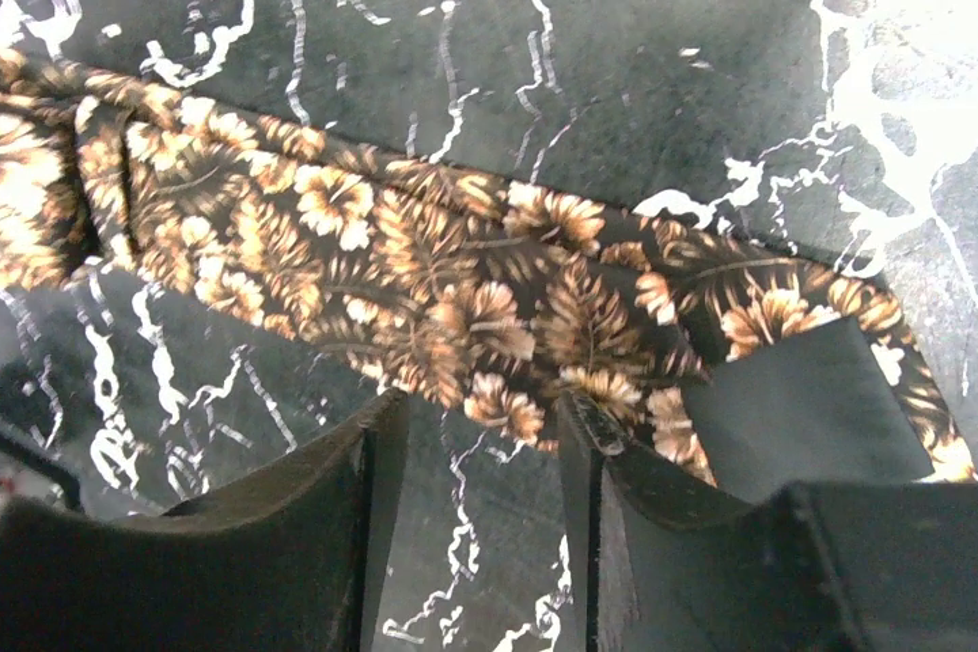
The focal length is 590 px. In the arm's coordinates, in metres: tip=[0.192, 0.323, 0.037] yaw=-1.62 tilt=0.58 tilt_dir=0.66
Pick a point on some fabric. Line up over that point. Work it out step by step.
Fabric: pixel (486, 288)
Where the gripper would land: (500, 377)
Gap right in the image ≈ -0.003 m
Gap up in the image ≈ 0.026 m
Image right, in the arm's axes = (cos(yaw), sin(yaw)) = (cos(-1.62), sin(-1.62)) = (-0.049, -0.999)
Image up, in the arm's axes = (-sin(yaw), cos(yaw)) = (0.999, -0.049)
Move = gap right × image right + gap up × image up = -0.003 × (-0.049, -0.999) + 0.026 × (0.999, -0.049) = (0.026, 0.002) m
Goal = tip + move = (0.192, 0.323) + (0.026, 0.002) = (0.218, 0.325) m
Distance to move = √(0.026² + 0.002²) = 0.026 m
Lined up already (within 0.02 m)? 0.026 ≥ 0.02, so no
